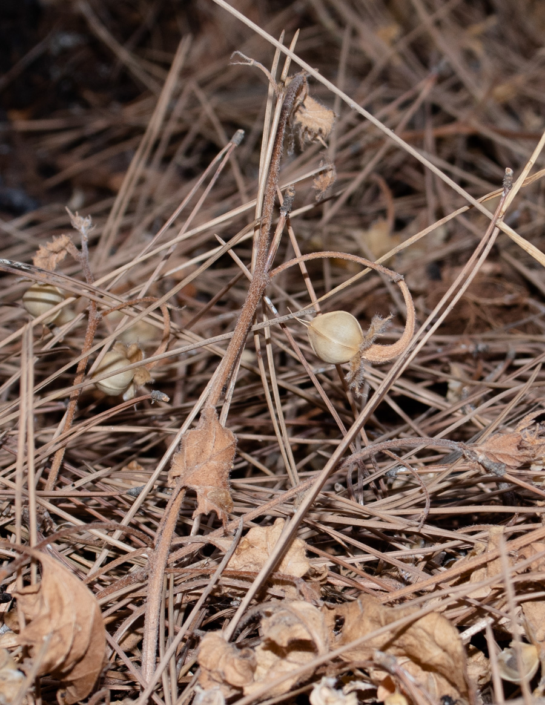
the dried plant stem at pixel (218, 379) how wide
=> 0.2 cm
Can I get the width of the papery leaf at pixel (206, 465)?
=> 0.7 cm
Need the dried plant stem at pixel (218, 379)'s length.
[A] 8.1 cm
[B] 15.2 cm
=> A
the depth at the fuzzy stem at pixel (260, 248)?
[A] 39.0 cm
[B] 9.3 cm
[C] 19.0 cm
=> B
